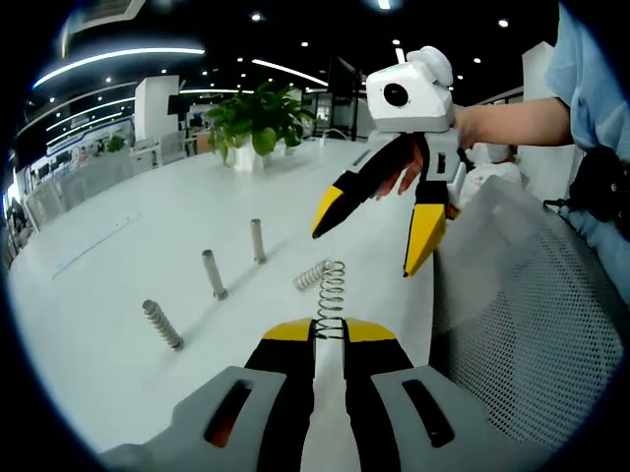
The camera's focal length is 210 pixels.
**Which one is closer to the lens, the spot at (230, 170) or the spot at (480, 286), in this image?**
spot at (480, 286)

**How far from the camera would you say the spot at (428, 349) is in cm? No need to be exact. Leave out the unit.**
16

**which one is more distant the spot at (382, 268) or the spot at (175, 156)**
spot at (175, 156)

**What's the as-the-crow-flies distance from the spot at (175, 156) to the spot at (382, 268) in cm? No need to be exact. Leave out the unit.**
326

